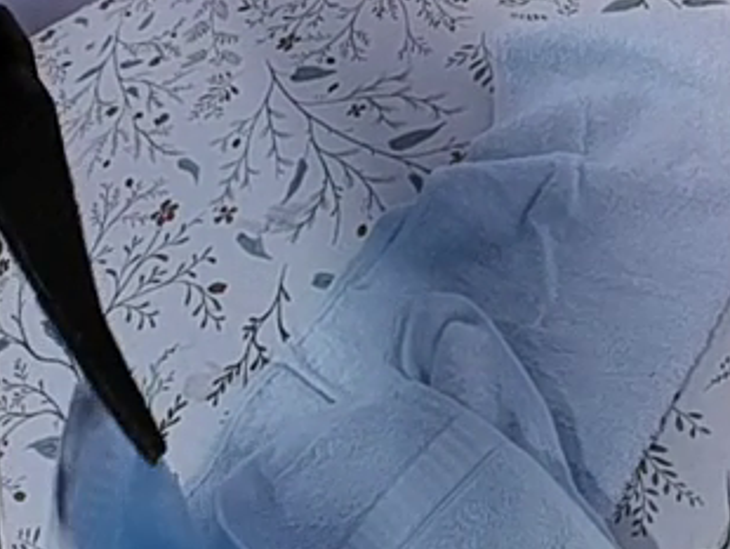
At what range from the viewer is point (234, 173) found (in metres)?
0.491

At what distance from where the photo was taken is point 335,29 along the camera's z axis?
557mm

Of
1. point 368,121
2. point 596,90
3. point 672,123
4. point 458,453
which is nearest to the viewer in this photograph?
point 458,453

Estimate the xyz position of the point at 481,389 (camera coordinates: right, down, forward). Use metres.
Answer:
(0.049, 0.049, 0.333)

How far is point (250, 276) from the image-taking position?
17.03 inches

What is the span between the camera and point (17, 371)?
447 millimetres

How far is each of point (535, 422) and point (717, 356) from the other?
87 millimetres

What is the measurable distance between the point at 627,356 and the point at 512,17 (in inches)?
10.66

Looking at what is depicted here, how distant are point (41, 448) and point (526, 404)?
10.25 inches

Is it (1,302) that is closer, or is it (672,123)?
(672,123)

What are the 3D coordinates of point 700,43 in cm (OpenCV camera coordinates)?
(20.0, -14.6, 44.8)

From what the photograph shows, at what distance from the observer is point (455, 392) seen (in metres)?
0.334

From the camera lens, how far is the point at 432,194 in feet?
1.357

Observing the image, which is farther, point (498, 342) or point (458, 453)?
point (498, 342)

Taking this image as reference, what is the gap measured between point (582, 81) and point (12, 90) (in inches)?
14.38

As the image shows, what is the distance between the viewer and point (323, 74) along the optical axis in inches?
20.77

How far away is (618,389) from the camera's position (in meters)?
0.329

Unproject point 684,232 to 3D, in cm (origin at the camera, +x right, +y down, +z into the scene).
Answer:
(15.4, -2.3, 37.0)

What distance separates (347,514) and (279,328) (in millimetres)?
131

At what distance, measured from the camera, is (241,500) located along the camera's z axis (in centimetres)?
31.9

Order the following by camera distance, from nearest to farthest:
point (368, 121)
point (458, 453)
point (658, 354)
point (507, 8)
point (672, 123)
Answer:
1. point (458, 453)
2. point (658, 354)
3. point (672, 123)
4. point (368, 121)
5. point (507, 8)

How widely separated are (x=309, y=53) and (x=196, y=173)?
0.120 metres
